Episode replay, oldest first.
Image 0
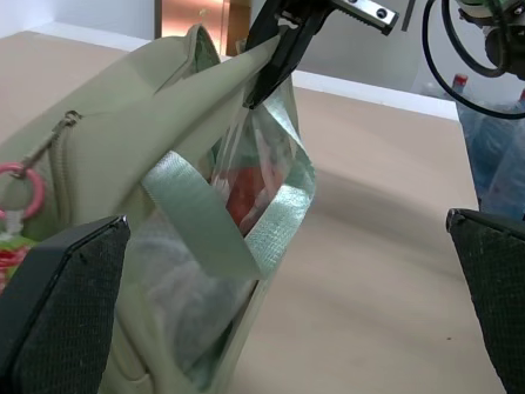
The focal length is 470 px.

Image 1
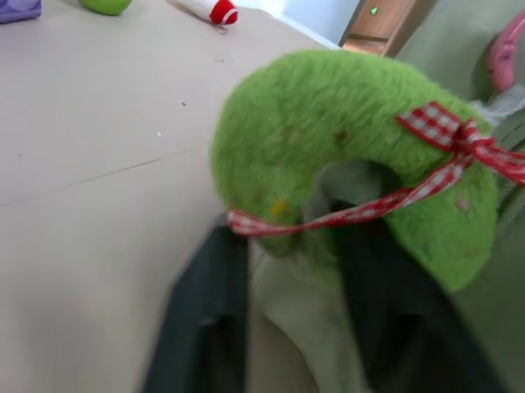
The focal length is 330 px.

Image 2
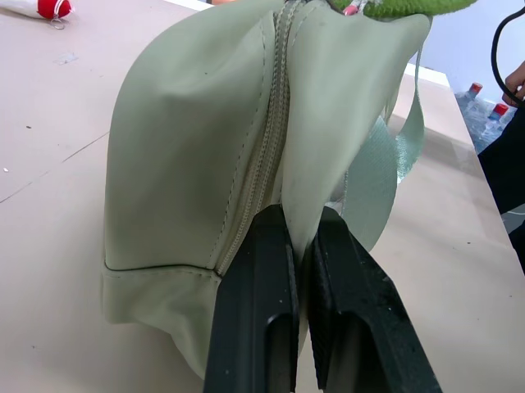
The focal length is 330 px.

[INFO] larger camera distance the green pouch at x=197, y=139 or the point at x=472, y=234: the point at x=472, y=234
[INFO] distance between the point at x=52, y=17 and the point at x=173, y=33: 49.0 cm
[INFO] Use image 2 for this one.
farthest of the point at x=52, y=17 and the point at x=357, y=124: the point at x=52, y=17
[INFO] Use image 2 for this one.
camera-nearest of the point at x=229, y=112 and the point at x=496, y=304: the point at x=229, y=112
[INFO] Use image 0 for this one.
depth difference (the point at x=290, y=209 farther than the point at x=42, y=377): 21.3 cm
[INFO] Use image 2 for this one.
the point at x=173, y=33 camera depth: 10.1 cm
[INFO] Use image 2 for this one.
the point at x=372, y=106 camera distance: 8.3 cm
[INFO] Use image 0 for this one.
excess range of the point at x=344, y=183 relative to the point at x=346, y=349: 18.6 cm
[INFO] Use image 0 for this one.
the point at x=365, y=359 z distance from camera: 30.4 cm
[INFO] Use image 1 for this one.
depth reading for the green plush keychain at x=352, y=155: 8.3 cm
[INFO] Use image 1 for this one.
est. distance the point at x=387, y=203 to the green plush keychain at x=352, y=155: 1.5 cm
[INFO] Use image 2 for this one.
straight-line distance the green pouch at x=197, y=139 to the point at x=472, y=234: 29.9 cm
